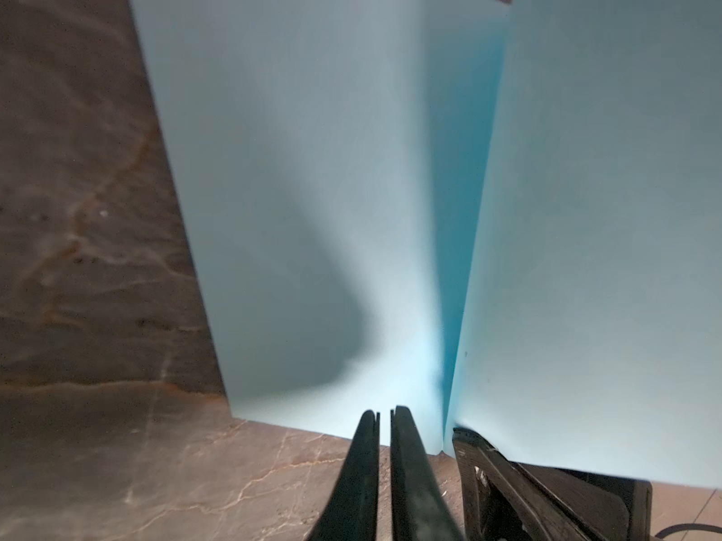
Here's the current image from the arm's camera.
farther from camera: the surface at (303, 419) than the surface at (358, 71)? Yep.
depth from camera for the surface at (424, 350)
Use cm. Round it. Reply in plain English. The image puts the surface at (424, 350) at a depth of 11 cm.
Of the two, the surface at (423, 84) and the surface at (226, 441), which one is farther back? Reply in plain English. Seen from the camera, of the surface at (423, 84) and the surface at (226, 441) the further one is the surface at (226, 441).
